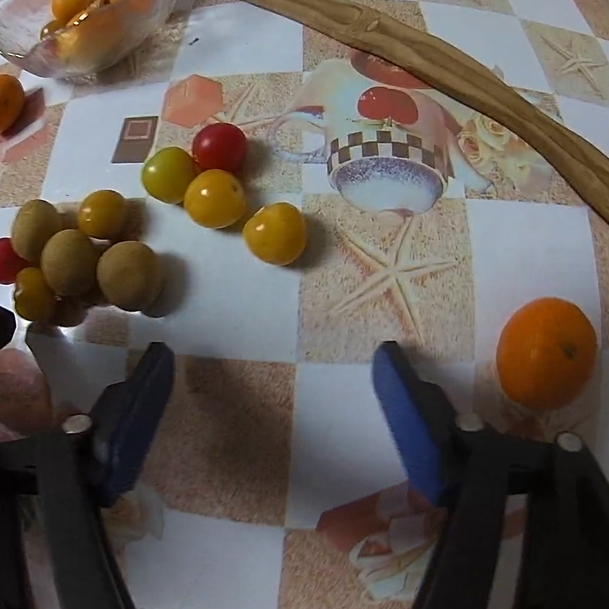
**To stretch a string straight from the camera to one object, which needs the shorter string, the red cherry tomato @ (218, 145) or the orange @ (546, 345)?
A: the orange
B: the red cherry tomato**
A

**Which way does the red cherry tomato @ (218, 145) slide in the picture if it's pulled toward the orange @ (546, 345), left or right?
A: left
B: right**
B

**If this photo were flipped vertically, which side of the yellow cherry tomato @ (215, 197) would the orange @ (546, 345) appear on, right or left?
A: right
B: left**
A

